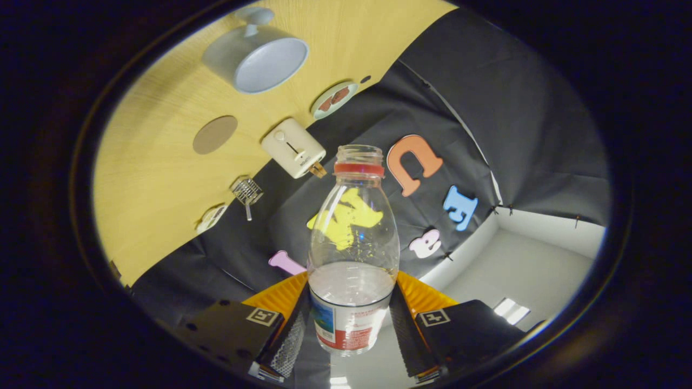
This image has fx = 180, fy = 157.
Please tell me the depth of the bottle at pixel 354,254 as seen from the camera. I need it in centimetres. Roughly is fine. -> around 10 centimetres
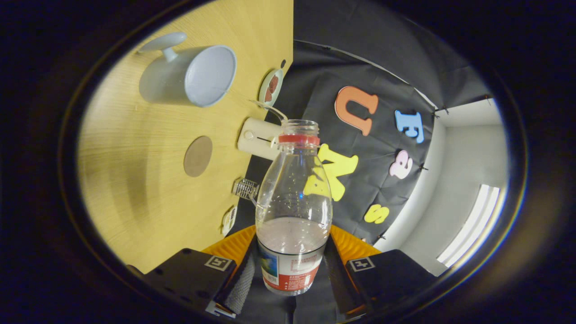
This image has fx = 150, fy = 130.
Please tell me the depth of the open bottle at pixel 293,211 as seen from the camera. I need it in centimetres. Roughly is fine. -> around 9 centimetres
